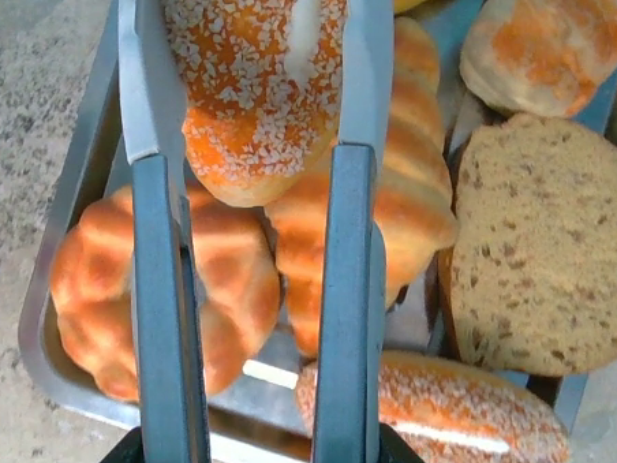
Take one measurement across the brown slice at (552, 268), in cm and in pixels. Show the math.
True size ~ 10.6 cm
Edges: (536, 375), (574, 123)
Apparent size = sqrt((574 - 536)**2 + (375 - 123)**2) = 255 px
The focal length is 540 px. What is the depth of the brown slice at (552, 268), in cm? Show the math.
Depth = focal length * true size / apparent size = 540 * 10.6 / 255 = 22.4 cm
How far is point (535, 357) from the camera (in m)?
0.220
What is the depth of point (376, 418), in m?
0.083
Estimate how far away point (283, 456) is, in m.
0.251
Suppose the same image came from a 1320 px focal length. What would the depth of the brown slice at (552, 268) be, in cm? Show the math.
Depth = focal length * true size / apparent size = 1320 * 10.6 / 255 = 54.9 cm
